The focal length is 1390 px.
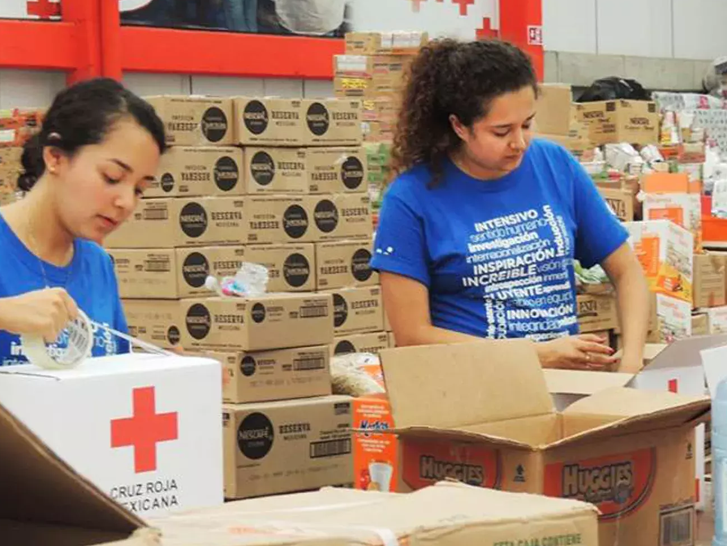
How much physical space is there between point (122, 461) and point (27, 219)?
2.08 feet

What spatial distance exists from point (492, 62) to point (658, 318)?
10.4ft

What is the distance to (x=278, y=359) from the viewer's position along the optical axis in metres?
4.91

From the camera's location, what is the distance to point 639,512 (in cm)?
178

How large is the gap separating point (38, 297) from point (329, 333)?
336 cm

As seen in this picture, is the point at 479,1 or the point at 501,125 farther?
the point at 479,1

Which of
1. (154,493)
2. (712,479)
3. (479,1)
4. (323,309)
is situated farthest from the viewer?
(479,1)

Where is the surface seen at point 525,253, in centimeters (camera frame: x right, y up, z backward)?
(30, 4, -257)

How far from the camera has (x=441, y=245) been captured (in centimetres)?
256

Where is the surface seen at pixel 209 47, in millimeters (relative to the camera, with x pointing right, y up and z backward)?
(-932, 1367, -8473)

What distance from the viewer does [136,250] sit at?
550 cm

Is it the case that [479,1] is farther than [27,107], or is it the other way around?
[479,1]

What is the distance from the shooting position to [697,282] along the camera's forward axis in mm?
6359

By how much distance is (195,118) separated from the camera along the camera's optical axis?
5647 mm

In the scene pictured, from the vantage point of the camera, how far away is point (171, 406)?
1.61m

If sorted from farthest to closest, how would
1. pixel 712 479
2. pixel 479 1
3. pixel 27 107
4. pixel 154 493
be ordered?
pixel 479 1, pixel 27 107, pixel 712 479, pixel 154 493

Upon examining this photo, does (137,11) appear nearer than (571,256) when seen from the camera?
No

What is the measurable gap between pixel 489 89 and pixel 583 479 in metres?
1.03

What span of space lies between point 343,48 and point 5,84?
2344 mm

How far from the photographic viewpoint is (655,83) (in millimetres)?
11757

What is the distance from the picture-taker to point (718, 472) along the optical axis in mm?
1563

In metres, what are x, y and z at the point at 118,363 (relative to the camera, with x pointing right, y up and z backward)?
(-0.29, -0.11, -1.68)

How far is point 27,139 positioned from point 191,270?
3.21m
